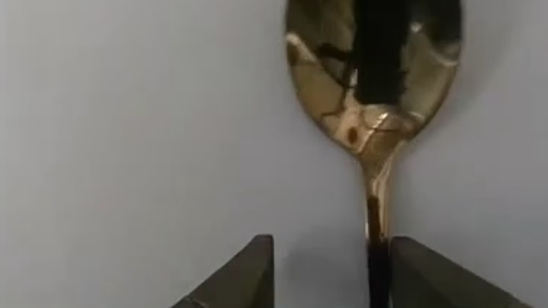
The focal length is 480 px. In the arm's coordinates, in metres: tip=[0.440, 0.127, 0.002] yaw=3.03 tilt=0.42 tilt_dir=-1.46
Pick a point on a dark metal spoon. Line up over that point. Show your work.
Dark metal spoon: pixel (375, 80)
Going straight down, the gripper lands at: (335, 254)
Error right in the image ≈ 0.010 m
Error up in the image ≈ 0.038 m
Image right, in the arm's axes = (cos(yaw), sin(yaw)) = (cos(3.03), sin(3.03)) = (-0.994, 0.111)
Image up, in the arm's axes = (-sin(yaw), cos(yaw)) = (-0.111, -0.994)
Move = error right × image right + error up × image up = 0.010 × (-0.994, 0.111) + 0.038 × (-0.111, -0.994) = (-0.014, -0.037) m
Goal = tip + move = (0.440, 0.127) + (-0.014, -0.037) = (0.426, 0.090) m
Distance to move = √((-0.014)² + (-0.037)²) = 0.040 m
Lined up to begin with (within 0.02 m)? 0.040 ≥ 0.02, so no
